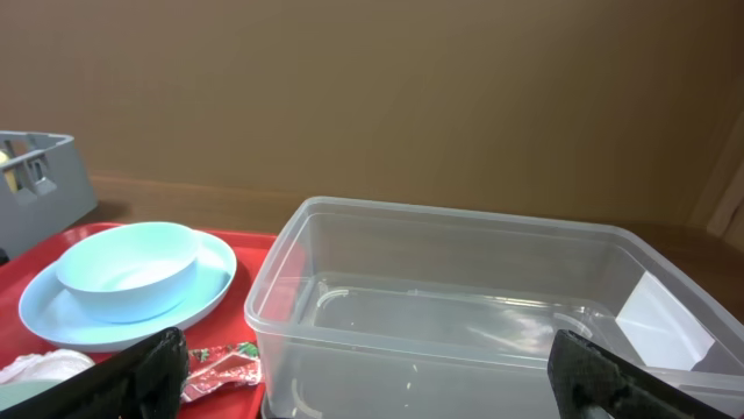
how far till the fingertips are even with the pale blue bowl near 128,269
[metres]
0.266
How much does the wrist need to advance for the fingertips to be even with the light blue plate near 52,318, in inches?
7.3
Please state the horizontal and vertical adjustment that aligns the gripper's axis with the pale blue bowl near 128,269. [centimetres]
left: 26.1, down: 15.6
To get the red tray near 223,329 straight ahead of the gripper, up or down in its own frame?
down
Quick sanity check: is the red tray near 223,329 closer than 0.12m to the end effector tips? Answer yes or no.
no
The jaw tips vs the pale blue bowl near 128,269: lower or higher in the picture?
lower
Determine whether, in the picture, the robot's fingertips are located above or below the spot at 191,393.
above
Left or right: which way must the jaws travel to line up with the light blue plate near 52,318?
left
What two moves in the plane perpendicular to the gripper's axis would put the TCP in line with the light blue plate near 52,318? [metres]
left: 0.278, down: 0.153
